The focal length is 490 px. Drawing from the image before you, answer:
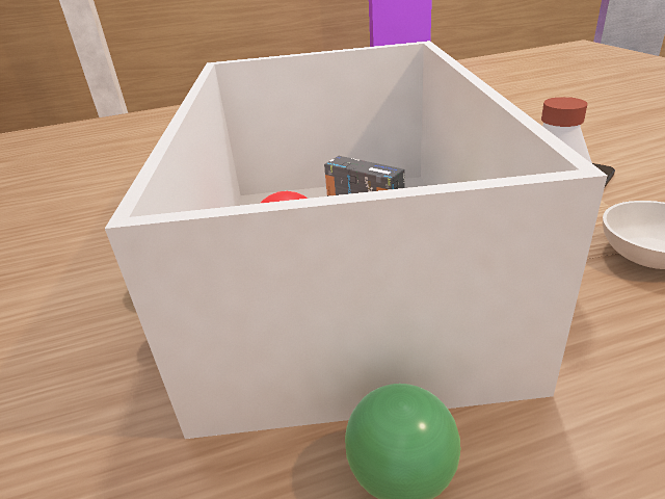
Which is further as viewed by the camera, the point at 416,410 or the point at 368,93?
the point at 368,93

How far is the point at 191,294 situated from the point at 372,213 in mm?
111

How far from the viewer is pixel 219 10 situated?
261.9 centimetres

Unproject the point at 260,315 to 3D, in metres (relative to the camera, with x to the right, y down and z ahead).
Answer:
(-0.042, 0.039, 0.289)

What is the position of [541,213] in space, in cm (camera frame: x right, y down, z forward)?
(11.3, -1.9, 26.6)

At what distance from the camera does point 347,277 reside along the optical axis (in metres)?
0.279

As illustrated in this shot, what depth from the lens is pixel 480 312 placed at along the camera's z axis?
0.301 meters

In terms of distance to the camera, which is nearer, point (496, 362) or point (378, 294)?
point (378, 294)

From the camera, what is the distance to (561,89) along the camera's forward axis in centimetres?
93.3

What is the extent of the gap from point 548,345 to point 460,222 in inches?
4.66

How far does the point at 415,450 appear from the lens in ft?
0.844

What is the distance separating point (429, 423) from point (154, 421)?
20.6cm

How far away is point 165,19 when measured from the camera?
2.583m

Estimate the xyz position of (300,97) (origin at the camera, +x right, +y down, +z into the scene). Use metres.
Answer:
(-0.038, -0.182, 0.589)

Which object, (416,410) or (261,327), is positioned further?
(261,327)

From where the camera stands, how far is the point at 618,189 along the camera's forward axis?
592 millimetres

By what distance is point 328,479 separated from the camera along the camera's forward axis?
1.015ft

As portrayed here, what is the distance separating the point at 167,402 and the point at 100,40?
1868 mm

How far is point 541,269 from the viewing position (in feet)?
0.941

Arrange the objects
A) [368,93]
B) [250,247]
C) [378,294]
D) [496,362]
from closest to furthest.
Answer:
[250,247]
[378,294]
[496,362]
[368,93]

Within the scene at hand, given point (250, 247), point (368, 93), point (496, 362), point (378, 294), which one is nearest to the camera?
point (250, 247)

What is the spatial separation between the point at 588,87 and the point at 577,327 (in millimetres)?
703

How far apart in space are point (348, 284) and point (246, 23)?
2.743 metres
